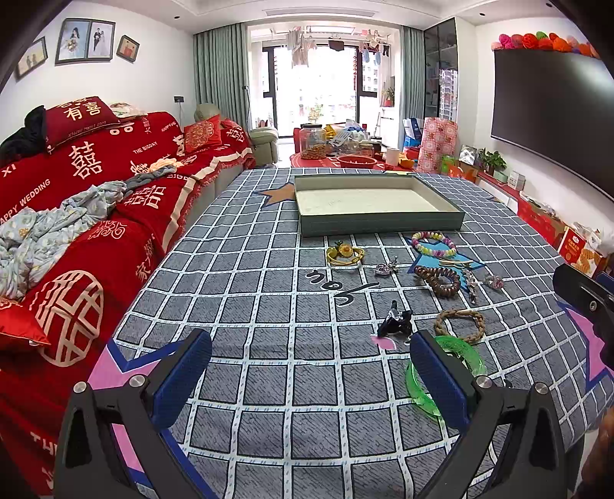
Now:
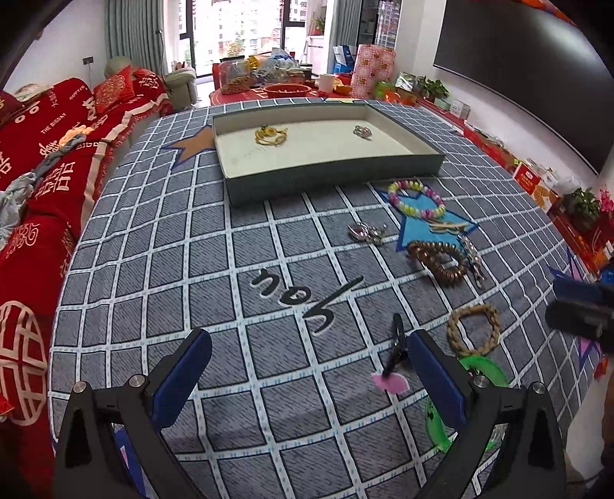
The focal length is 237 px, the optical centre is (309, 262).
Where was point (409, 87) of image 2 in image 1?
[471, 161]
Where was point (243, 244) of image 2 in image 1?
[305, 256]
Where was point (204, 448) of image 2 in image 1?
[243, 356]
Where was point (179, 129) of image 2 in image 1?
[266, 181]
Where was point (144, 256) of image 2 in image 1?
[236, 253]
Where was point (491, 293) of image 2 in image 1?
[483, 308]
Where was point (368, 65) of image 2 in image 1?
[434, 139]
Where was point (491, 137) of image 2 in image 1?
[543, 207]
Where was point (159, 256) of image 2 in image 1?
[247, 255]
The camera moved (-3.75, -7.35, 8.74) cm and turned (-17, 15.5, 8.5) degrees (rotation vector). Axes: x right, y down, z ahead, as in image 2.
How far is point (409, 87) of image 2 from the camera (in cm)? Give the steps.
Same point in image 1: (471, 161)
Lens distortion: too large to triangulate
Depth by eye: about 192.3 cm
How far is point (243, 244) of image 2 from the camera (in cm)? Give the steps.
Same point in image 1: (305, 256)
Lens distortion: small
Corrected for the turn = (305, 256) rotated by (17, -15.5, -8.5) degrees = (230, 187)
Shift in y = 187 - 244 = -57 px
Pixels from centre = 187 - 262 = -75 px
Depth = (focal length * move down - pixels from centre * move ahead) / shift = (237 * (-7.35) - (-75) * 8.74) / (-57) = (-1741.95 - (-655.5)) / (-57) = -1086.45 / (-57) = 19.1 cm
